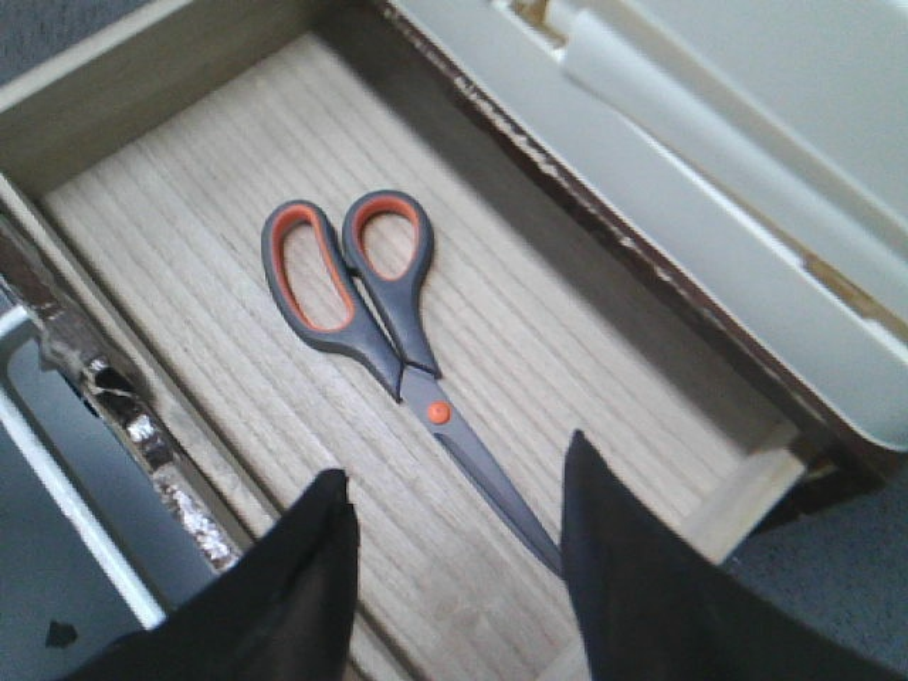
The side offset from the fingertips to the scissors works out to 24 mm to the left.
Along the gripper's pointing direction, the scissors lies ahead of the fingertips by 172 mm.
